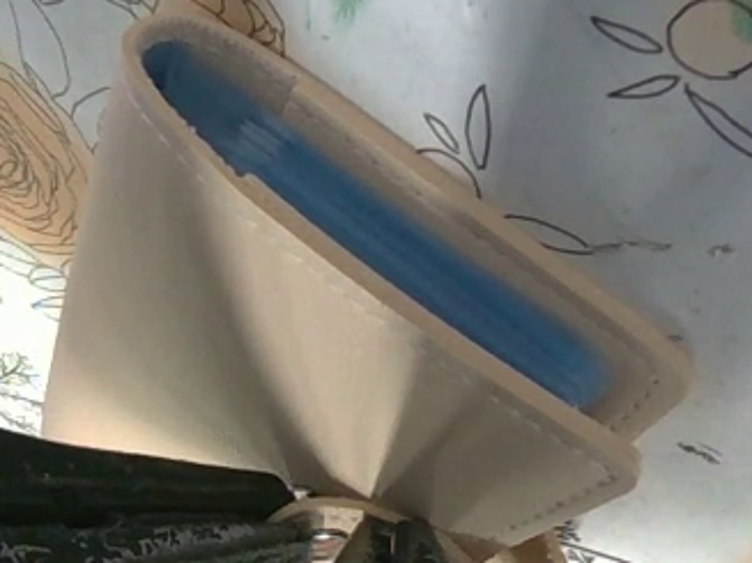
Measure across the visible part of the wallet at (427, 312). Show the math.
Actual span ≈ 8.0 cm
Endpoints: (80, 213), (686, 386)
Span in pixels = √((686 − 80)² + (386 − 213)²) = 630 px
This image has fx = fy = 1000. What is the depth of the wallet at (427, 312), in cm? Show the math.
Depth = focal length × actual span ÷ span in pixels = 1000 × 8.0 ÷ 630 = 12.7 cm
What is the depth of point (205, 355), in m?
0.130
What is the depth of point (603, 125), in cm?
10.1
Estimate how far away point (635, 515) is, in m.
0.141
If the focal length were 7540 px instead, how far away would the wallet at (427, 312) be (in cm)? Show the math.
Depth = focal length × actual span ÷ span in pixels = 7540 × 8.0 ÷ 630 = 95.7 cm
